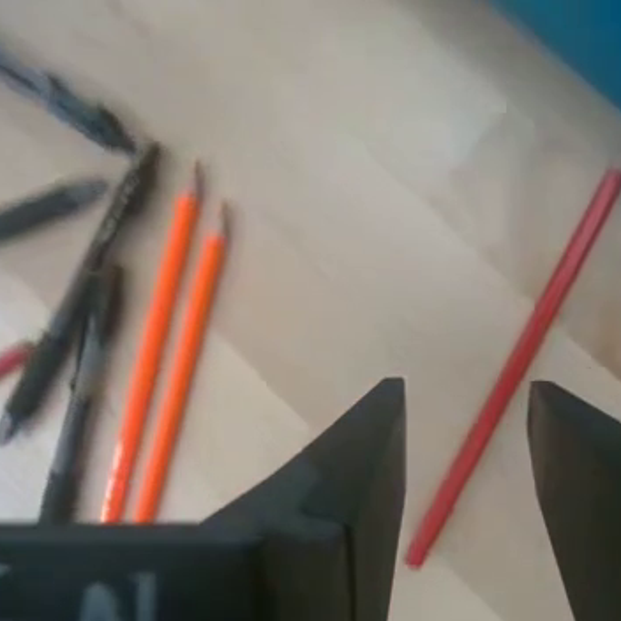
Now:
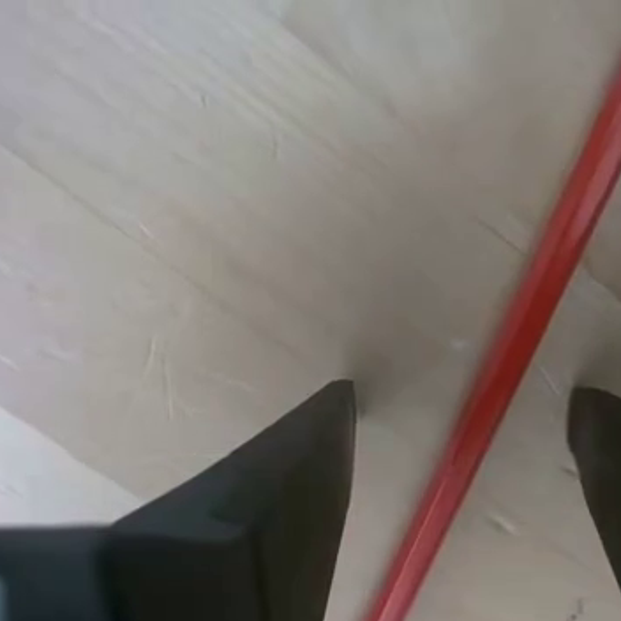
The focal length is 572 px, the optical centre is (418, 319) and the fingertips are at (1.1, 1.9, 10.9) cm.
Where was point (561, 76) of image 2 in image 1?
[552, 235]
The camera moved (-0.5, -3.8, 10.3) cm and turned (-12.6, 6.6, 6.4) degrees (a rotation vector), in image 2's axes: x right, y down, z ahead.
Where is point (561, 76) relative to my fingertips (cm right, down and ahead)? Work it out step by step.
Same point in image 1: (552, 235)
Lens distortion: small
With the camera's turn undone = (552, 235) rotated by (12.6, -6.6, -6.4) degrees = (472, 91)
Parallax in x = 472 − 561 = -89 px
Pixels from centre = 472 − 418 = 54 px
Depth = (focal length × move right − pixels from centre × move ahead) / parallax = (572 × (-0.5) − 54 × 10.3) / (-89) = (-286 − 556.2) / (-89) = -842.2 / (-89) = 9.5 cm
Right of the camera = (x − centre x) × depth / focal length = (561 − 418) × 9.5 / 572 = 2.4 cm
Down from the camera = (y − centre y) × depth / focal length = (76 − 319) × 9.5 / 572 = -4.0 cm
Offset = (right, down, depth) − fingertips = (2.4, -4.0, 9.5) − (1.1, 1.9, 10.9) = (1.3, -5.9, -1.4) cm
Between the fingers? no
